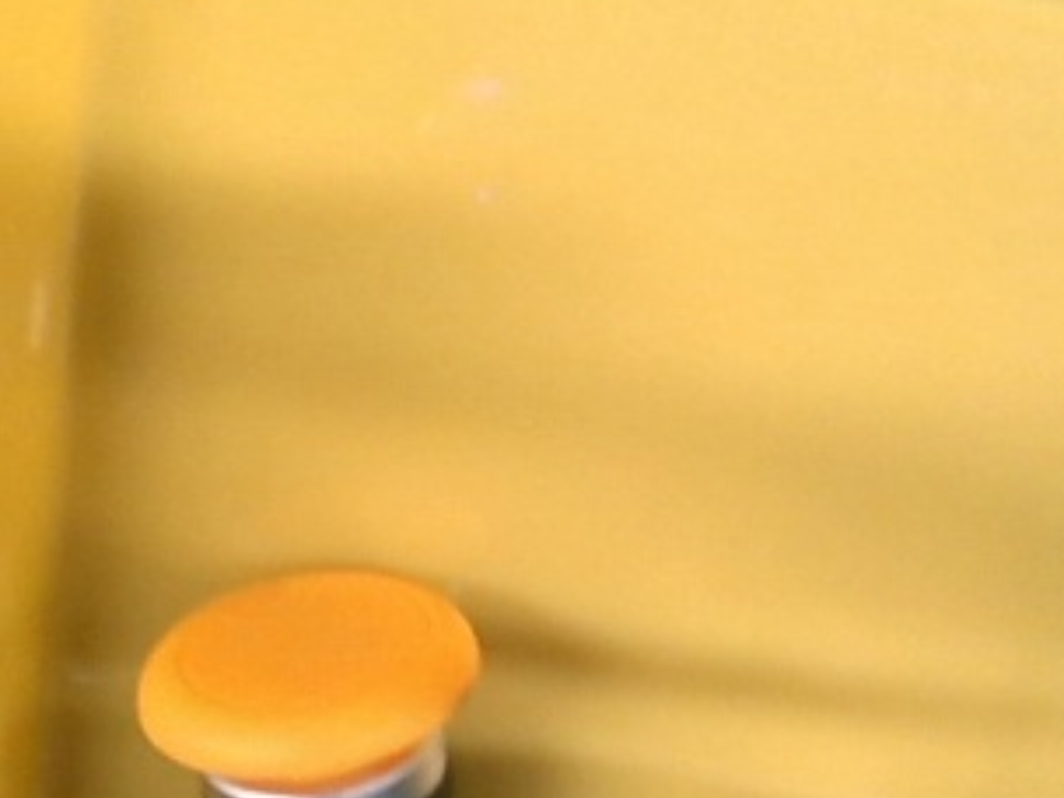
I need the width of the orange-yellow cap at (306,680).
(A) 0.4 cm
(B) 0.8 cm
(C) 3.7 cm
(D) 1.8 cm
(C) 3.7 cm
